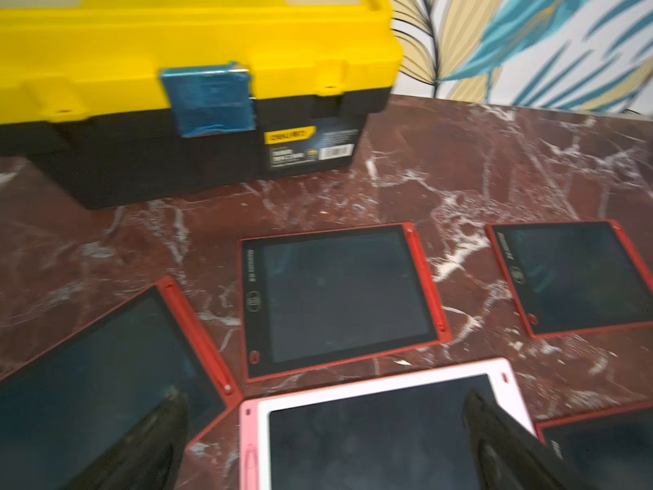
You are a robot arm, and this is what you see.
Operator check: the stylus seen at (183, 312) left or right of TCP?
From what I can see, left.
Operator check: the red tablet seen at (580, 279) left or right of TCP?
From what I can see, right.
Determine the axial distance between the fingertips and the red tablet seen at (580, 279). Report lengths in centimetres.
The red tablet seen at (580, 279) is 24.0 cm ahead.
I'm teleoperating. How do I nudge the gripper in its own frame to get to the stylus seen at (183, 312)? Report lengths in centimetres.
The TCP reaches the stylus seen at (183, 312) after a tool-frame translation of 14.3 cm left, 9.4 cm down and 15.5 cm forward.
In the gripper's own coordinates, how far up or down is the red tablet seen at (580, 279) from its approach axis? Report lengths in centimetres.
In the gripper's frame, the vertical correction needed to align with the red tablet seen at (580, 279) is 11.4 cm down.
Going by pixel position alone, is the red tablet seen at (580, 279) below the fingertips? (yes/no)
No.
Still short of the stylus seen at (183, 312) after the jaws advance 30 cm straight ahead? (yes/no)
no
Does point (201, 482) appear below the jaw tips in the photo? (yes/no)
Yes.
